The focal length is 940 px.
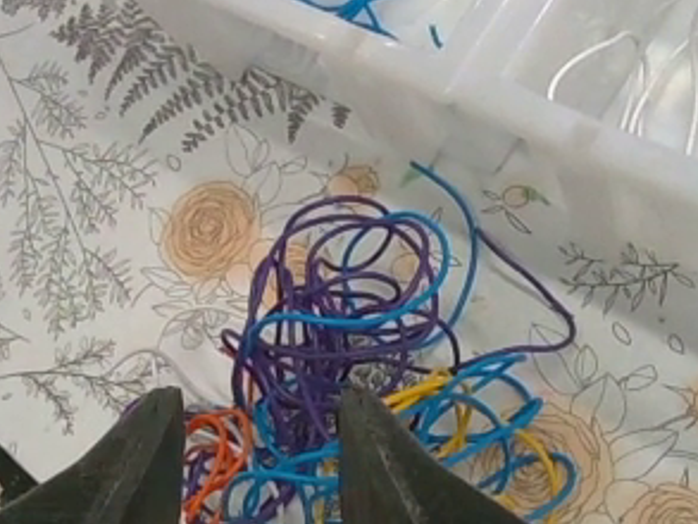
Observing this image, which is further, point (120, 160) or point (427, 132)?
point (120, 160)

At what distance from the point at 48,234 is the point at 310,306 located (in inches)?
5.45

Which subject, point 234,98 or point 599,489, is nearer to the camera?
point 599,489

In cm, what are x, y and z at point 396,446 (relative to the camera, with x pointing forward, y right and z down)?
(11.5, 0.6, 2.3)

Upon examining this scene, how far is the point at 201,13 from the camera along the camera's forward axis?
29.8 centimetres

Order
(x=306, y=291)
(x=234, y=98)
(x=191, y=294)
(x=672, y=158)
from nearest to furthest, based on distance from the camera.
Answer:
(x=672, y=158)
(x=306, y=291)
(x=191, y=294)
(x=234, y=98)

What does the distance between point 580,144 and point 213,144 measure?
17.3 centimetres

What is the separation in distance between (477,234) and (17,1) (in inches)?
10.03

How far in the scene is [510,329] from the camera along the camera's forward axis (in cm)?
29.9

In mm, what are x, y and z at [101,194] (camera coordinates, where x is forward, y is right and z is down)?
(373, -100, -27)

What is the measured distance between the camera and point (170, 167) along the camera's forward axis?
0.366 m

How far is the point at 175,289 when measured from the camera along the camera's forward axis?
0.345 meters

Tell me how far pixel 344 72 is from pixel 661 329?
0.120 meters

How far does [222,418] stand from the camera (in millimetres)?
301

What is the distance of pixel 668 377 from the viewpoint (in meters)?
0.279

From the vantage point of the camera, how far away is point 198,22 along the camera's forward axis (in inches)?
12.12

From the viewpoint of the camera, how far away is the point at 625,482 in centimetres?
27.3

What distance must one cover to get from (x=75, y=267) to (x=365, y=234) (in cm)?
12.2

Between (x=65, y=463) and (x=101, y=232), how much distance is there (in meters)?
0.092

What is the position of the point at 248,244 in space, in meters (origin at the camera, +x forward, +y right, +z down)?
(0.341, -0.037, -0.006)

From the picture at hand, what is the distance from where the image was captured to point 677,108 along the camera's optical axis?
30.4 centimetres

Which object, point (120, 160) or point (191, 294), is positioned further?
point (120, 160)

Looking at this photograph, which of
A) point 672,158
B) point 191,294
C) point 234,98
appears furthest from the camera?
point 234,98
